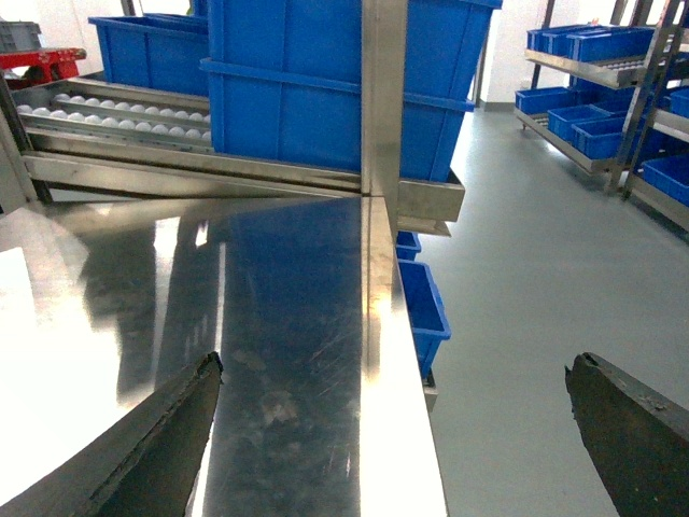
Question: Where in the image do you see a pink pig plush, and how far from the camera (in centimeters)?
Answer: This photo doesn't show any pink pig plush.

Question: Locate an upright post and estimate the distance from the camera (centimeters).
Answer: (385, 96), 66 cm

Question: How far away from the viewer does point (310, 494) sit? Use centimeters. Roughly is fine.
Answer: Somewhere near 29 cm.

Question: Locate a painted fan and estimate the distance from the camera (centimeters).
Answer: This photo doesn't show any painted fan.

